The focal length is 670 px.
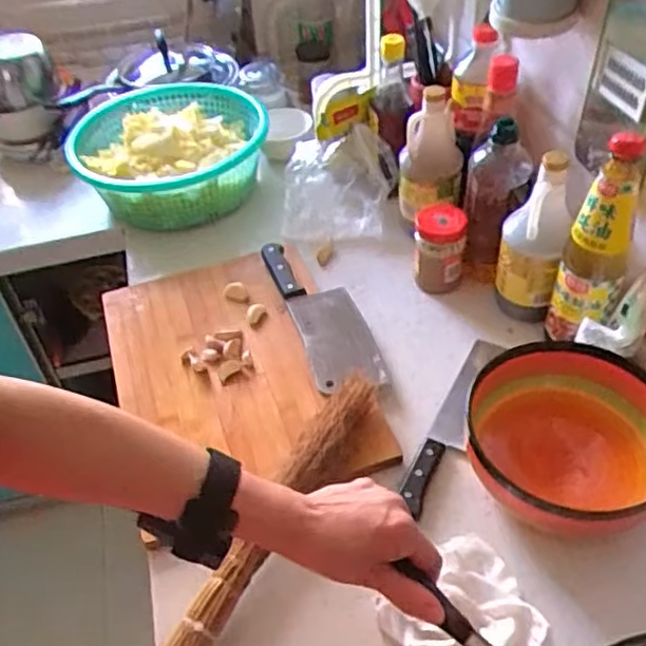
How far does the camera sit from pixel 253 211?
1.07 meters

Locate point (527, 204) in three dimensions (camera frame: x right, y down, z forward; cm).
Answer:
(24.1, -14.0, 79.1)

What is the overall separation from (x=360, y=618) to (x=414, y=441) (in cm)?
20.9

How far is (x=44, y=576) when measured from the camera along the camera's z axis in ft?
4.67

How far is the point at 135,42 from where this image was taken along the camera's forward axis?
4.256 ft

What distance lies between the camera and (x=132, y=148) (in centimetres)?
102.8

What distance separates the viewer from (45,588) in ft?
4.66

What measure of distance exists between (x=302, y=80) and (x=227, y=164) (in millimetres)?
461

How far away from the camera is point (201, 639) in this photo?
57.2 centimetres

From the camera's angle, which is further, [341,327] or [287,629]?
[341,327]

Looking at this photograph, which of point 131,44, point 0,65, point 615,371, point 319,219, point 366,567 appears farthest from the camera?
point 131,44

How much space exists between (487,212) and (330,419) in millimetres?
345

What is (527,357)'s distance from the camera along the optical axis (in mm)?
725

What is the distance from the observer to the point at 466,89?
89.6cm

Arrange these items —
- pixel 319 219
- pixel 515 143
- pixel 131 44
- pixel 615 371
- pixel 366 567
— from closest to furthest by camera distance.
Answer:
1. pixel 366 567
2. pixel 615 371
3. pixel 515 143
4. pixel 319 219
5. pixel 131 44

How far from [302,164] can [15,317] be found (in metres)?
0.60

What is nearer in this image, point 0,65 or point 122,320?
point 122,320

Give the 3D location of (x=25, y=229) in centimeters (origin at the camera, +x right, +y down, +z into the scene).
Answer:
(-50.2, -15.8, 113.4)

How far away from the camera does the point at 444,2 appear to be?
3.460 feet

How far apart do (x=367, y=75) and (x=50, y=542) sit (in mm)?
1173

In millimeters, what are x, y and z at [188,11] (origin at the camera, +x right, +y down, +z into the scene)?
(-268, -621, 1334)

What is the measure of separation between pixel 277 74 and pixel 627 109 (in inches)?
26.56
